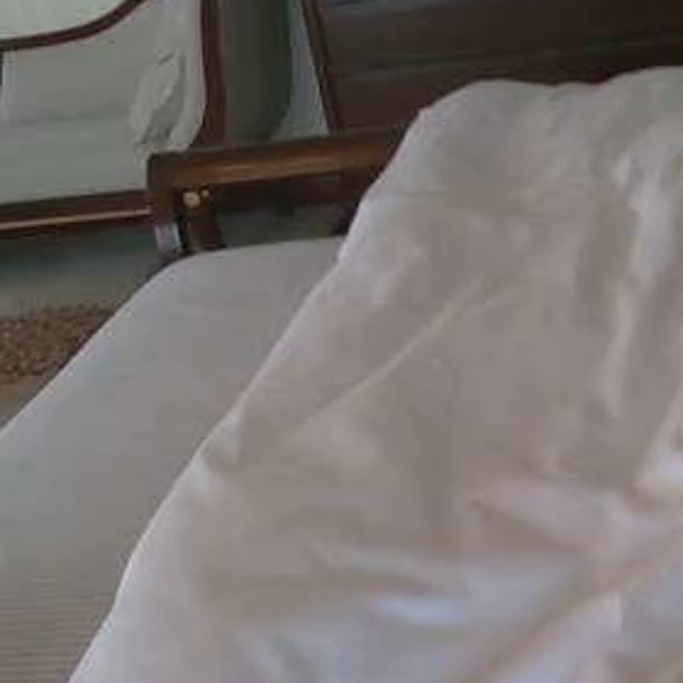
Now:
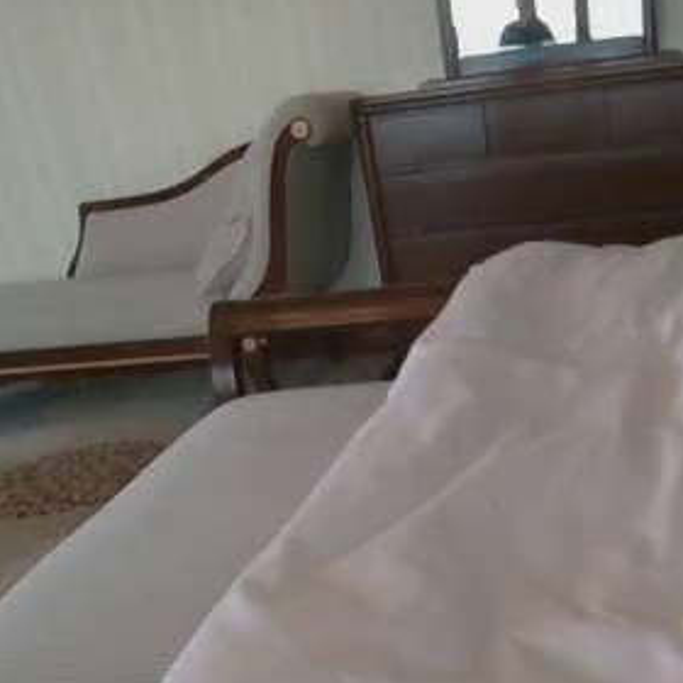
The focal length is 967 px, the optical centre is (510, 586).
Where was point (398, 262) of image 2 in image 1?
[344, 104]
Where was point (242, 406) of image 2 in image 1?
[189, 267]
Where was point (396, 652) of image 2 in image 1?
[358, 516]
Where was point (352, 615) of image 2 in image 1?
[314, 482]
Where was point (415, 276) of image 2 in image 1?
[362, 120]
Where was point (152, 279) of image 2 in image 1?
[81, 127]
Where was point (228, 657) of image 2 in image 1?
[195, 526]
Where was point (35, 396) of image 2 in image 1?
out of view
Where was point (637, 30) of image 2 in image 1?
out of view
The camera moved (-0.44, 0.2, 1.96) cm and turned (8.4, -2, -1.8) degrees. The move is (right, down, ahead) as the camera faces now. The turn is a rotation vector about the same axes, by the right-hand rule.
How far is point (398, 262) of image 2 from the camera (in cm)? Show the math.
In image 1: (344, 104)
Lens distortion: small
Without the rotation = (344, 104) rotated by (-8.4, 2, 1.8) degrees = (399, 268)
Parallax in y = 268 − 262 = 6 px, too small to triangulate
Depth ≈ 305.1 cm
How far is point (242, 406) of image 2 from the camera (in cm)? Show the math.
In image 1: (189, 267)
Lens distortion: small
Without the rotation = (189, 267) rotated by (-8.4, 2, 1.8) degrees = (245, 412)
Parallax in y = 412 − 406 = 6 px, too small to triangulate
Depth ≈ 159.8 cm
